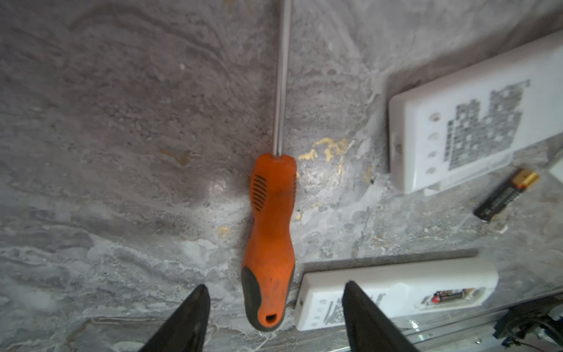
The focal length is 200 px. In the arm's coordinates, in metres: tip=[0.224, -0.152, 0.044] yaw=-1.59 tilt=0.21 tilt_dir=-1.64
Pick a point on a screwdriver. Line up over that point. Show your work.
Screwdriver: at (268, 262)
Going straight down, the gripper lands at: (270, 280)
Offset right in the picture ≈ 0.000 m
Offset up in the picture ≈ 0.008 m
Picture right, in the arm's axes = (cos(yaw), sin(yaw)) = (cos(-1.59), sin(-1.59)) = (-0.019, -1.000)
Picture up, in the arm's axes = (-sin(yaw), cos(yaw)) = (1.000, -0.019)
Move = offset right × picture right + offset up × picture up = 0.000 × (-0.019, -1.000) + 0.008 × (1.000, -0.019) = (0.008, 0.000) m
Target = tip + move = (0.224, -0.152) + (0.008, 0.000) = (0.232, -0.152) m
Distance to move = √(0.008² + 0.000²) = 0.008 m
Already lined up (within 0.02 m)? 0.008 < 0.02, so yes
